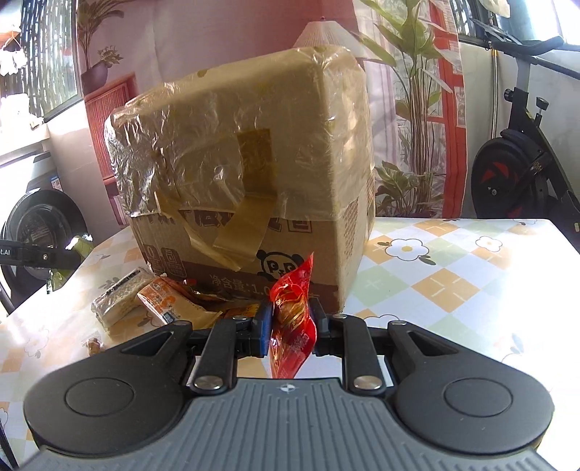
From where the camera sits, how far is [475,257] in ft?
0.890

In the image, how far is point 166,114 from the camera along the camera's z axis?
0.204 metres

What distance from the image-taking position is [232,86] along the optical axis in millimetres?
169

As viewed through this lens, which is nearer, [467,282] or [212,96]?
[212,96]

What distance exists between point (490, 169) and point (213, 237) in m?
1.174

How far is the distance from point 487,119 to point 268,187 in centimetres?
140.8

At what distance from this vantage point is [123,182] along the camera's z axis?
0.942 ft

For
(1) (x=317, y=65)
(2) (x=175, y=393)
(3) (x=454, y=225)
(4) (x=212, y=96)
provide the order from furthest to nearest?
(3) (x=454, y=225), (4) (x=212, y=96), (1) (x=317, y=65), (2) (x=175, y=393)

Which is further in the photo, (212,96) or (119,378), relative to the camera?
(212,96)

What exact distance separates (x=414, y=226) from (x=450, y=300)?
0.557 feet

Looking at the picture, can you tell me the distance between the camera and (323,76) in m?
0.152

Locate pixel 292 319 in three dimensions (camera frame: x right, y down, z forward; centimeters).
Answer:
(0.2, 3.4, 11.0)

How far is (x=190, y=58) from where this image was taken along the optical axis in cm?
58.2

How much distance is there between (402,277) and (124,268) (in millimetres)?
415

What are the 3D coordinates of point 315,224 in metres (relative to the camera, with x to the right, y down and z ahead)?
(0.021, -0.011, 0.203)

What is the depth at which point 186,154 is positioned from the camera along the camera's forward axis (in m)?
0.220

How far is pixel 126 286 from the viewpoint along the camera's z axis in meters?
0.296

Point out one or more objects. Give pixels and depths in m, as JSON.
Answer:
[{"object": "red snack packet", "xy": [293, 311], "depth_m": 0.113}, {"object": "flowered checked tablecloth", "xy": [452, 275], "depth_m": 0.255}, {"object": "orange packet", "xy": [167, 302], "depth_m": 0.249}, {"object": "white bar", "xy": [121, 294], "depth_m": 0.283}, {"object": "small wrapped sweet", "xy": [93, 344], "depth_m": 0.217}, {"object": "box", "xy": [253, 174], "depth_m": 0.201}]
